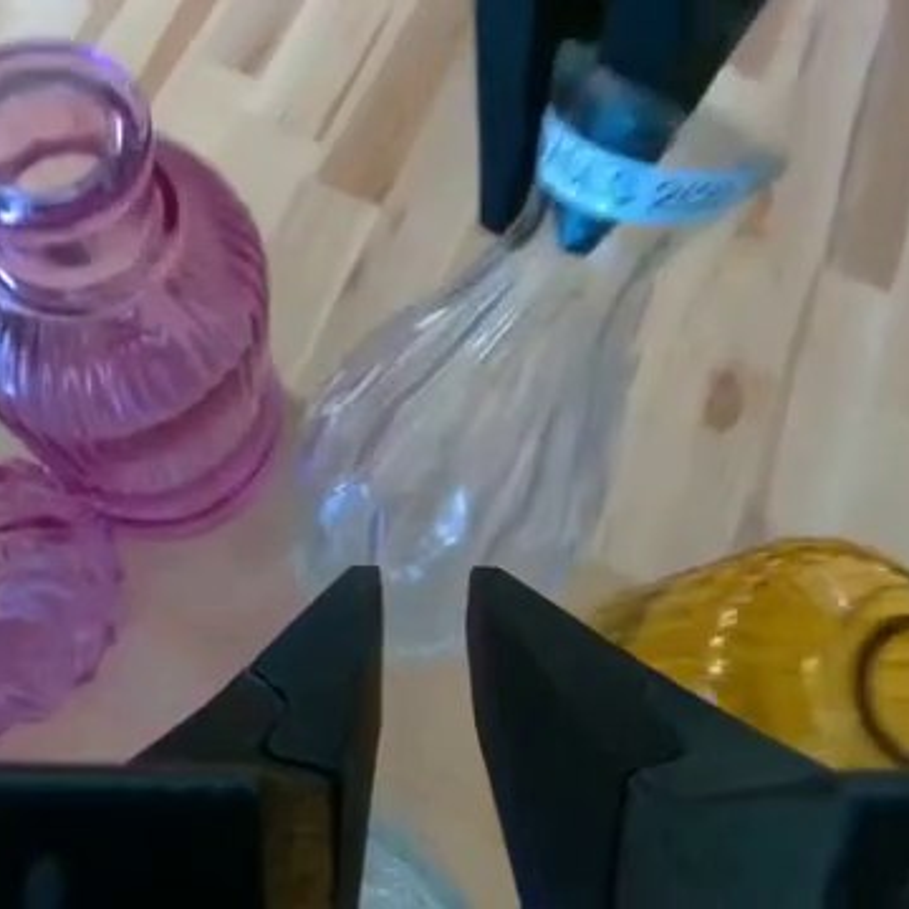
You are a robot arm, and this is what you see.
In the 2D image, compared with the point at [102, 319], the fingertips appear lower.
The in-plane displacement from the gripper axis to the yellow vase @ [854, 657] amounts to 7.1 centimeters right and 2.0 centimeters down.
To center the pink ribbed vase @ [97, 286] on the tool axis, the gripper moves 5.0 centimeters left and 3.8 centimeters up.
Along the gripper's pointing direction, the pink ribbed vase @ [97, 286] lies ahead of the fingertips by 2.9 centimeters.
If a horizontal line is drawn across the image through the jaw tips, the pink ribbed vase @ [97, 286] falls above it.
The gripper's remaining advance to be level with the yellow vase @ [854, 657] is 1.8 centimeters.
